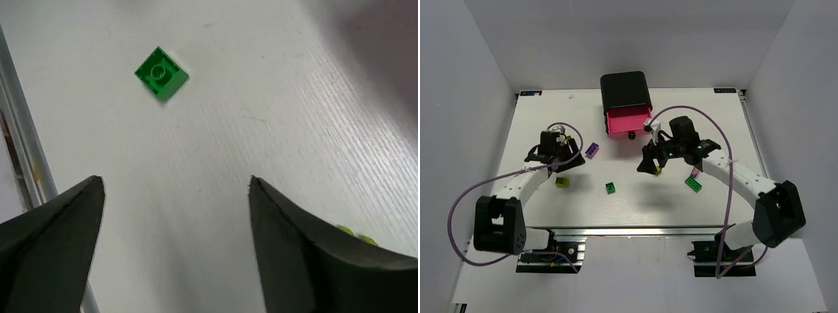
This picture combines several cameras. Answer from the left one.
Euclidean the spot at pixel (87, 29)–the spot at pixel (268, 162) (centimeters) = 22.3
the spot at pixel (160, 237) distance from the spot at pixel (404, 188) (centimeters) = 19.4
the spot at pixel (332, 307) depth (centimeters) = 6.6
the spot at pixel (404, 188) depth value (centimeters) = 26.3
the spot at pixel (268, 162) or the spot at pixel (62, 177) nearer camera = spot at pixel (268, 162)
